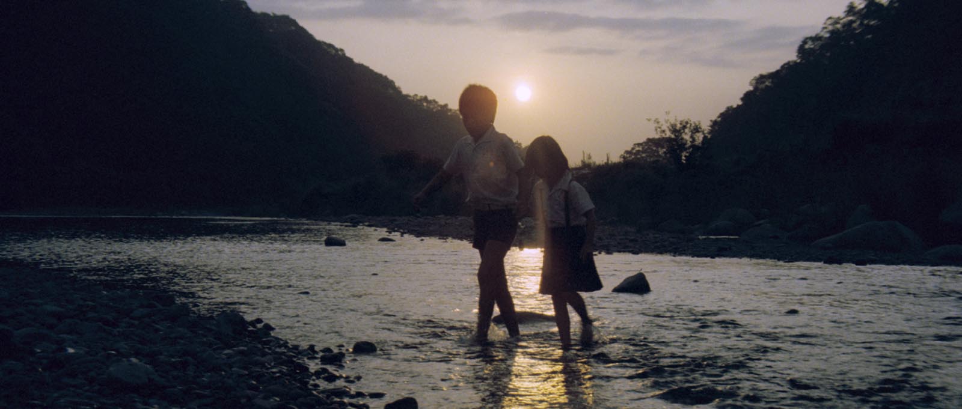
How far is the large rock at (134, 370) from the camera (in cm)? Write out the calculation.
Edge pixels: (112, 364), (153, 380)
Actual size ≈ 22.2 cm
Size in the image = sqrt((153 - 112)^2 + (380 - 364)^2) = 44 px
Focal length ≈ 780 px
Depth = focal length * actual size / size in the image = 780 * 22.2 / 44 = 393.5 cm
